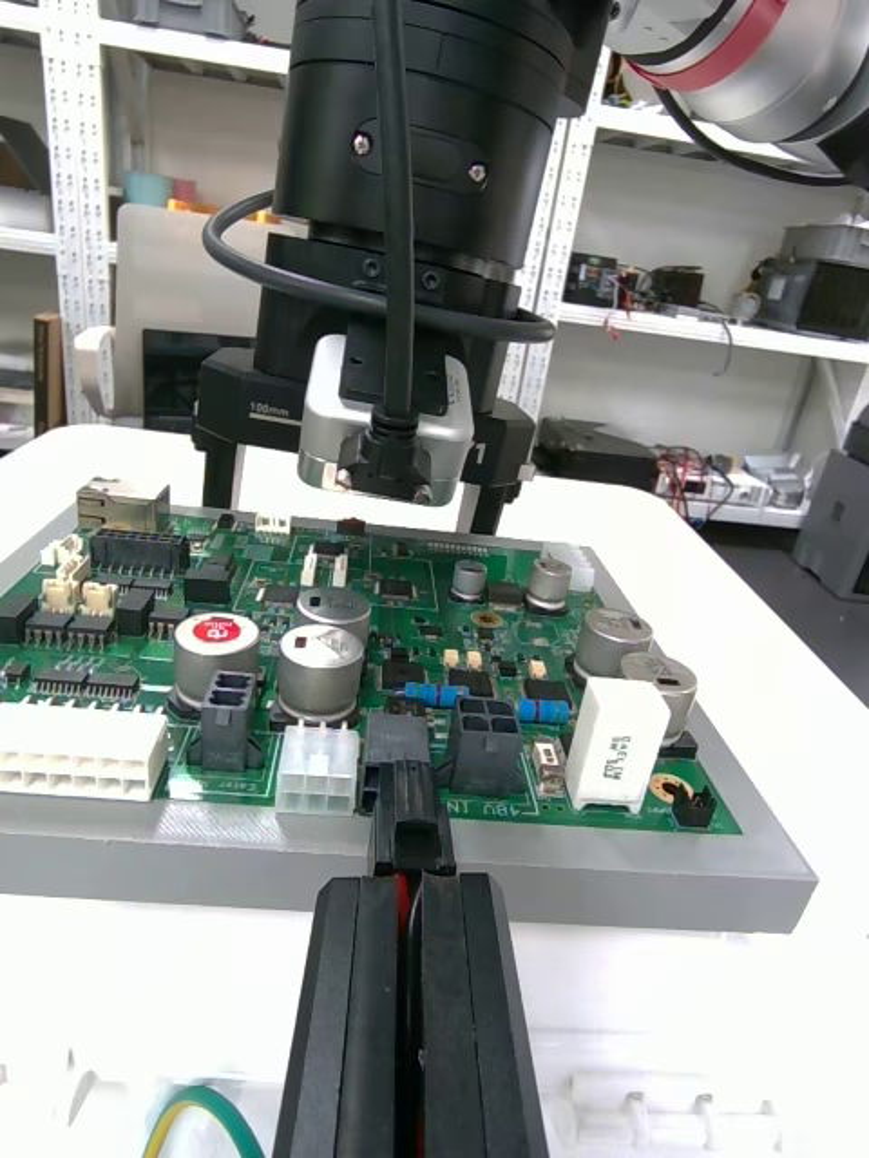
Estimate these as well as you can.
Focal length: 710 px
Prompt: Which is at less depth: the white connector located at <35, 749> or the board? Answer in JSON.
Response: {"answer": "white connector"}

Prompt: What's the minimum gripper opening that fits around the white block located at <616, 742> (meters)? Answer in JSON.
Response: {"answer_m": 0.014}

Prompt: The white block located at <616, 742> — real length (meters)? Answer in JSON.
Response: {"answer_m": 0.023}

